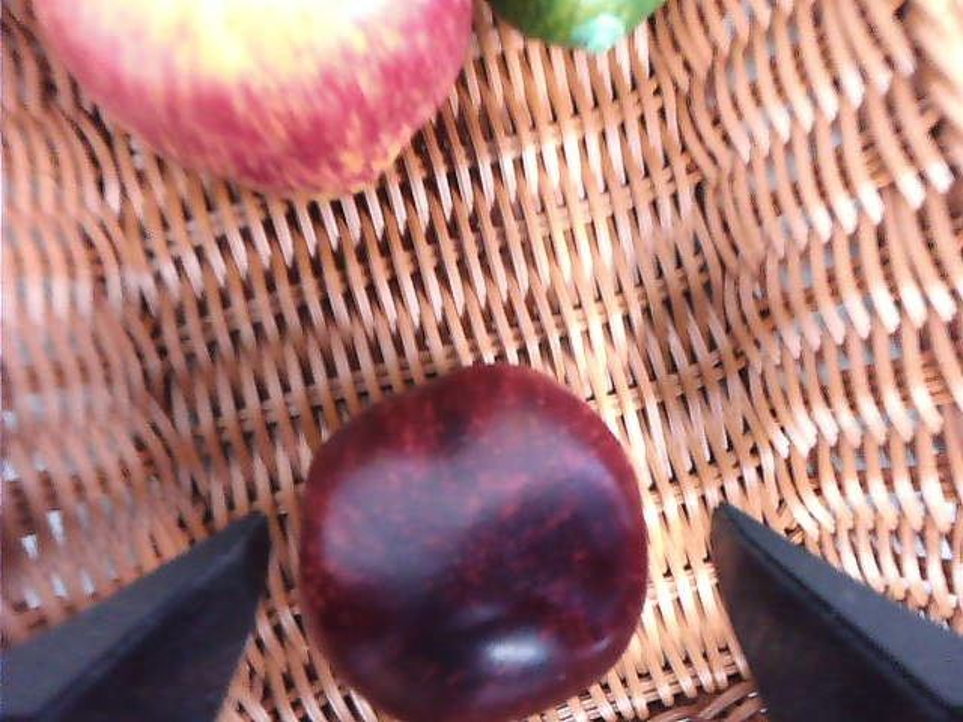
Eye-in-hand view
Query: What move in the plane normal to the approach direction makes the tool tip face the brown wicker basket at 700,221 head-on? Round it.
Result: Shift 5 centimetres to the right and 5 centimetres up.
Query: Relative to the gripper, how far over to the left or right is the red-and-yellow apple at 279,94? Round it.
Result: 3 centimetres to the left, more or less.
Query: Find the gripper-frame vertical offset from the pointing axis to the red-and-yellow apple at 279,94. Round it.
Result: Approximately 7 centimetres up.
